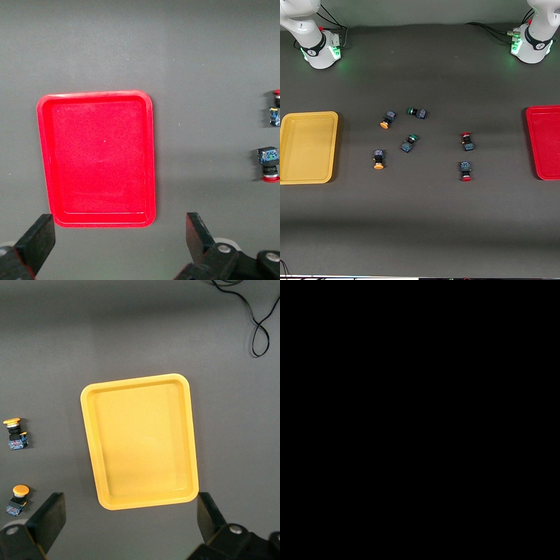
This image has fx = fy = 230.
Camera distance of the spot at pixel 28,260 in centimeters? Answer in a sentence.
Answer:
Along the camera's viewing axis, the spot at pixel 28,260 is 11.4 cm out.
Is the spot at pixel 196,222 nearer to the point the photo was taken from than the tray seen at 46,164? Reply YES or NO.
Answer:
YES
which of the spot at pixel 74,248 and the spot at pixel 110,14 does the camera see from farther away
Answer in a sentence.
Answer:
Checking the spot at pixel 74,248 against the spot at pixel 110,14, the farther from the camera turns out to be the spot at pixel 74,248.
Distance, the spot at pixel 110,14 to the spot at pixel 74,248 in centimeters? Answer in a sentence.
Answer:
From the spot at pixel 110,14 to the spot at pixel 74,248 it is 59.7 cm.
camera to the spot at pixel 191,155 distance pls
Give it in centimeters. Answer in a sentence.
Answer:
The depth of the spot at pixel 191,155 is 54.6 cm.
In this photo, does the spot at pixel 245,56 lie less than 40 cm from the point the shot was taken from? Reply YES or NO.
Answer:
NO
